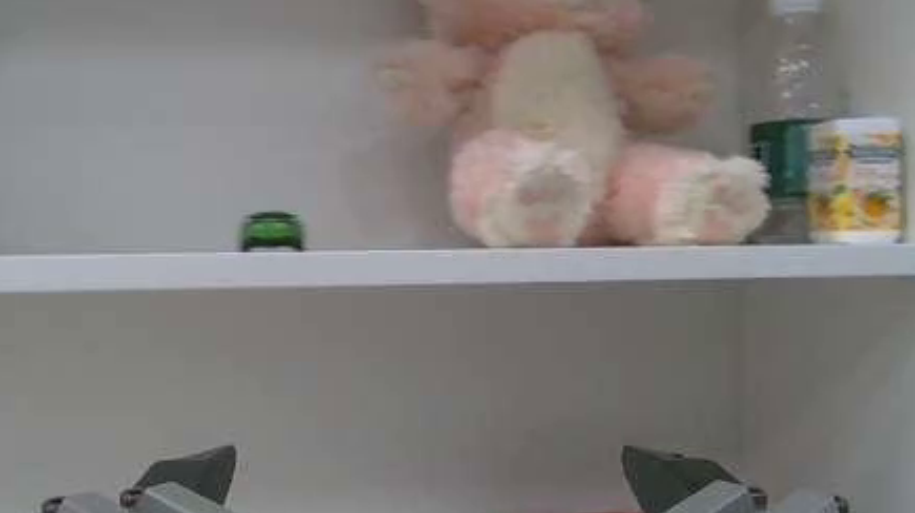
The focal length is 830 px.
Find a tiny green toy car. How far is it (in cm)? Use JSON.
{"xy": [270, 230], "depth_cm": 49.1}
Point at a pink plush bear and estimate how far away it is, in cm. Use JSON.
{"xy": [526, 66], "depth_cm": 57.1}
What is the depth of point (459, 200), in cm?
51.1
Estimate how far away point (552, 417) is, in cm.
69.7
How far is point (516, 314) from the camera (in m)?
0.690
